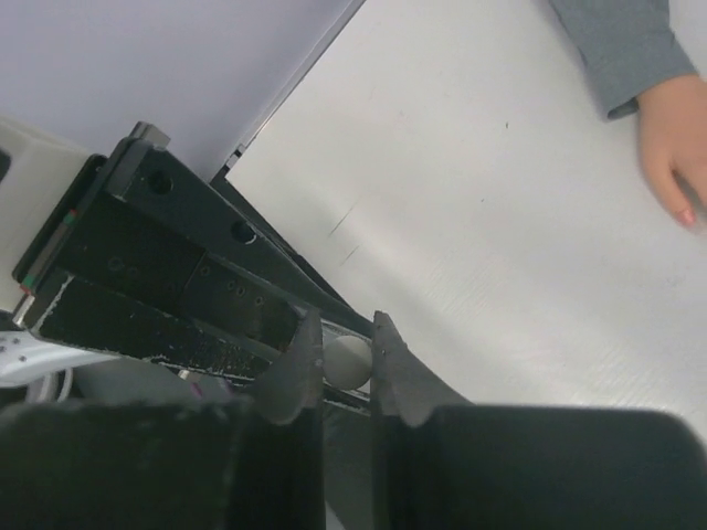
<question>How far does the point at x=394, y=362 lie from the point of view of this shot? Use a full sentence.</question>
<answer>Along the camera's viewing axis, the point at x=394, y=362 is 9.8 centimeters out.</answer>
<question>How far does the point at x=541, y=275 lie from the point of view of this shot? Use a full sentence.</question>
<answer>Along the camera's viewing axis, the point at x=541, y=275 is 42.6 centimeters out.</answer>
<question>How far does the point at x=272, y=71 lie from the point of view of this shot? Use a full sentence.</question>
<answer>Along the camera's viewing axis, the point at x=272, y=71 is 63.8 centimeters out.</answer>
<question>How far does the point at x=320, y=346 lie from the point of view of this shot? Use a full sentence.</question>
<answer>Along the camera's viewing axis, the point at x=320, y=346 is 11.2 centimeters out.</answer>
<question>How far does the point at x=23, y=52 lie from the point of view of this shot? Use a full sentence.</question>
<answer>Along the camera's viewing axis, the point at x=23, y=52 is 45.9 centimeters out.</answer>
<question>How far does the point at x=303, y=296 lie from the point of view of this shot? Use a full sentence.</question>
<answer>Along the camera's viewing axis, the point at x=303, y=296 is 16.2 centimeters out.</answer>
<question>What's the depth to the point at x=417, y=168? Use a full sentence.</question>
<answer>By my estimate, the point at x=417, y=168 is 50.9 centimeters from the camera.</answer>
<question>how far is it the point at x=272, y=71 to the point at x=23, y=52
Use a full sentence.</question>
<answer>The distance separating the point at x=272, y=71 and the point at x=23, y=52 is roughly 30.0 centimeters.</answer>
